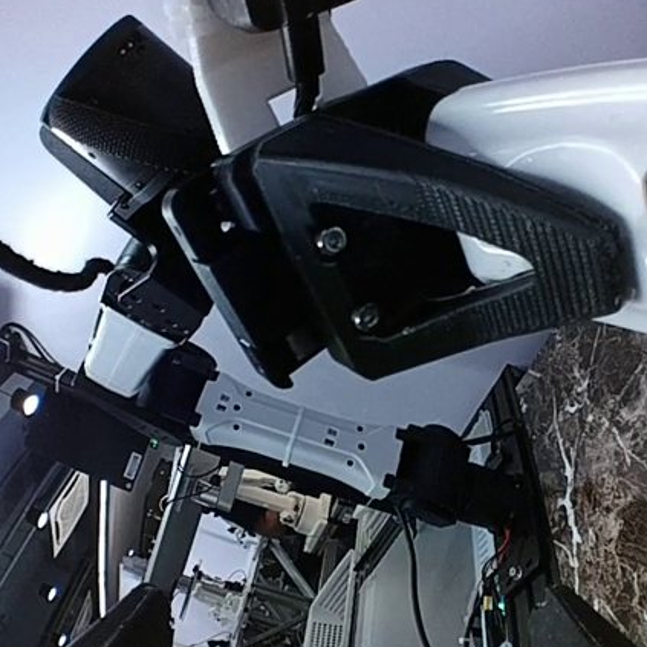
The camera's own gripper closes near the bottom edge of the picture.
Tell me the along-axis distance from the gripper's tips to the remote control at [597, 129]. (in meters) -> 0.014 m
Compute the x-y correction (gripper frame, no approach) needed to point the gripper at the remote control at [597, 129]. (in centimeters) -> 3.7 cm right, then 8.8 cm up
